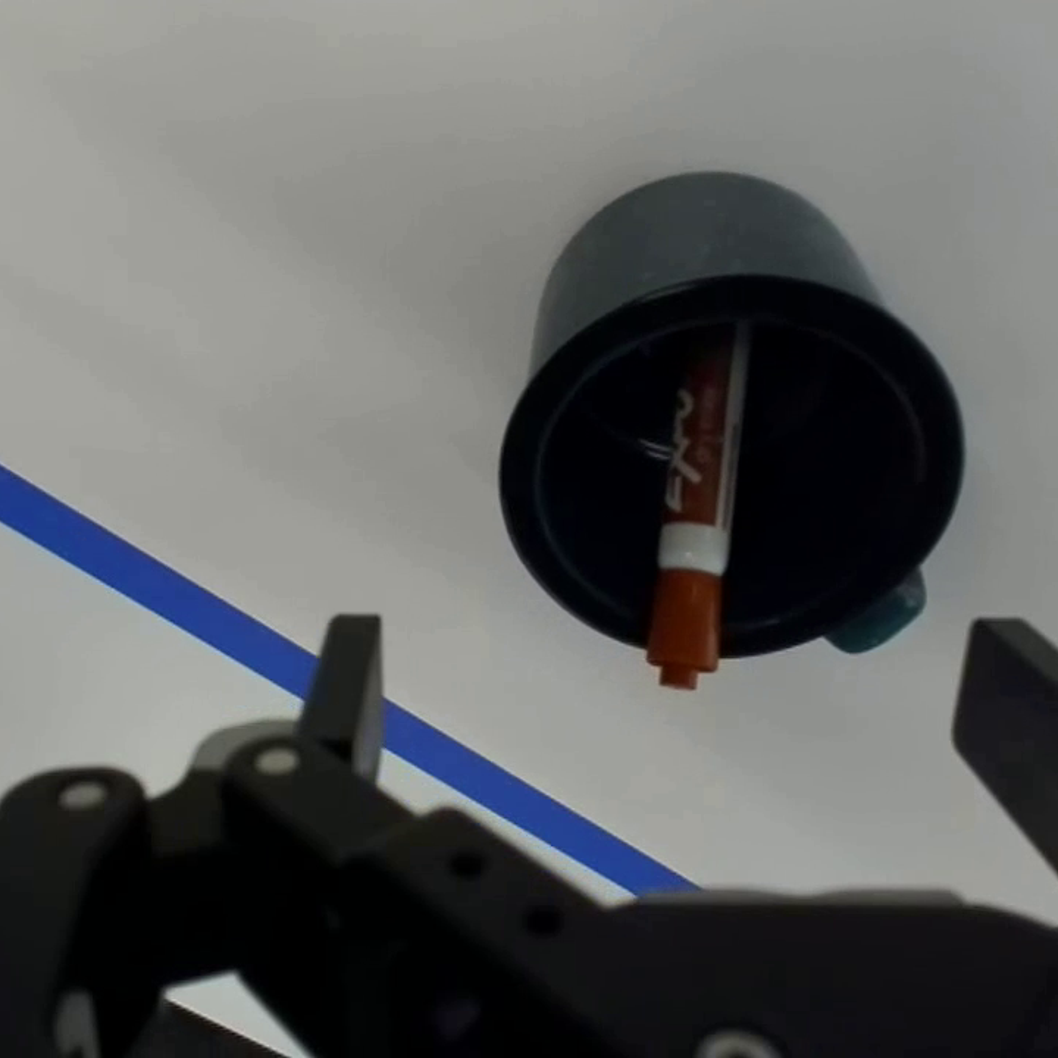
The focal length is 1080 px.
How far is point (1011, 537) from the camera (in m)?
0.345
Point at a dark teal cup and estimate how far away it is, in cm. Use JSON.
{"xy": [709, 227], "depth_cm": 24.8}
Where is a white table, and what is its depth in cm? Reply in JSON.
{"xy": [180, 340], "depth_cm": 34.0}
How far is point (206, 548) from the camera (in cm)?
38.6
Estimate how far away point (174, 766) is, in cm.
45.6
